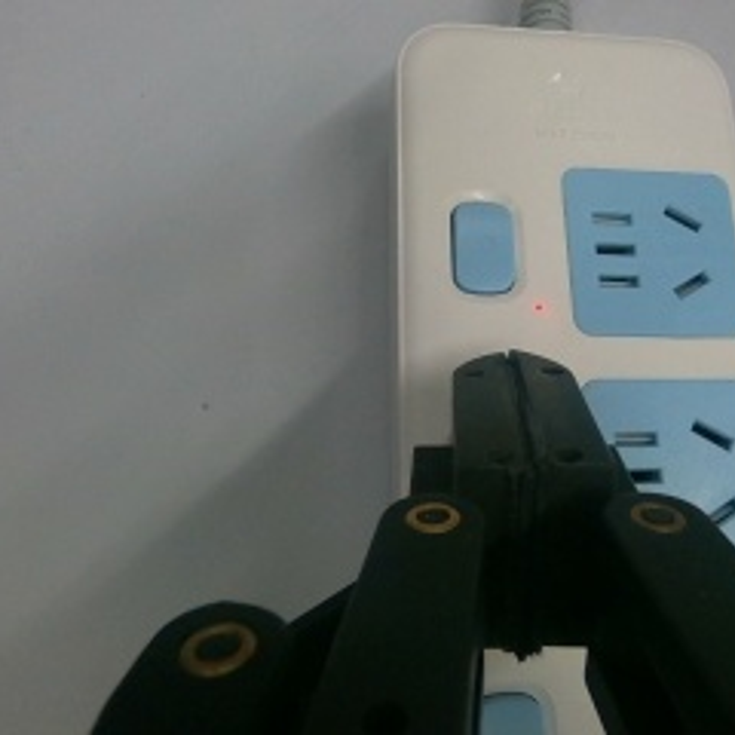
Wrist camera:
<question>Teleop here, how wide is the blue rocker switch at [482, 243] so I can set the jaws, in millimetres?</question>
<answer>Approx. 12 millimetres.</answer>
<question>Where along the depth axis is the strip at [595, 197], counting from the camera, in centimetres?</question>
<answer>Approx. 12.9 centimetres.</answer>
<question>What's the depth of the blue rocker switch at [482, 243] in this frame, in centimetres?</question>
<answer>Approx. 12.4 centimetres.</answer>
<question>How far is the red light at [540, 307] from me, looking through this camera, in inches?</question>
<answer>Approx. 4.8 inches.</answer>
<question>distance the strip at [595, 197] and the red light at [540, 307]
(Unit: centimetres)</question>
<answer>Approx. 2.6 centimetres.</answer>
